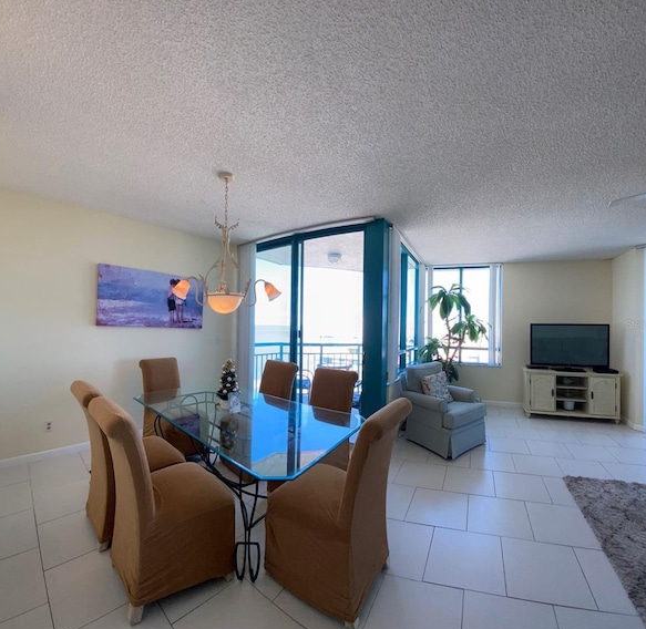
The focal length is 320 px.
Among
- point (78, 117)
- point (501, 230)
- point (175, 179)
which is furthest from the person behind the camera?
point (501, 230)

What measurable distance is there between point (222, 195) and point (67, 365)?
2268mm

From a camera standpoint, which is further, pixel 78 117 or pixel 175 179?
pixel 175 179

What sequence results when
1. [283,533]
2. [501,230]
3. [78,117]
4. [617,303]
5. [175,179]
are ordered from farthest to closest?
[617,303] → [501,230] → [175,179] → [78,117] → [283,533]

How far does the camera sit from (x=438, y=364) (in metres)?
4.15

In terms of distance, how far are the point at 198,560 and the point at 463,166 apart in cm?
282

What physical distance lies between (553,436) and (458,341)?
1.81m

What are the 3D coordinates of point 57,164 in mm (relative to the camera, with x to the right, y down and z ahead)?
(-1943, -1090, 2328)

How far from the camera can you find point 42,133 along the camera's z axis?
194 centimetres

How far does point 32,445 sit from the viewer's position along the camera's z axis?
2.86 meters

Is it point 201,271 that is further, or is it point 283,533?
point 201,271

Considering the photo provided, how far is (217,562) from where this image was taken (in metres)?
1.51

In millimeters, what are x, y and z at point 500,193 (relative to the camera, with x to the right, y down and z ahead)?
(1465, -997, 2680)

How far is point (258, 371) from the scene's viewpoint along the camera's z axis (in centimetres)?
467

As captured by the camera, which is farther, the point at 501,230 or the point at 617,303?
the point at 617,303

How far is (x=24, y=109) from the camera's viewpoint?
172 centimetres

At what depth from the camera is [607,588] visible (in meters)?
1.57

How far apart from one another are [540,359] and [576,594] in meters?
4.13

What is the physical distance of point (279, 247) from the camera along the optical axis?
4.29m

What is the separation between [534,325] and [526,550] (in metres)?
4.05

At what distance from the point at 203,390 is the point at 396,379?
2174mm

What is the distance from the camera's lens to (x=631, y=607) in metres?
1.47

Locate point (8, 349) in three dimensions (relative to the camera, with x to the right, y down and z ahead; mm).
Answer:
(-2803, 317, 2779)
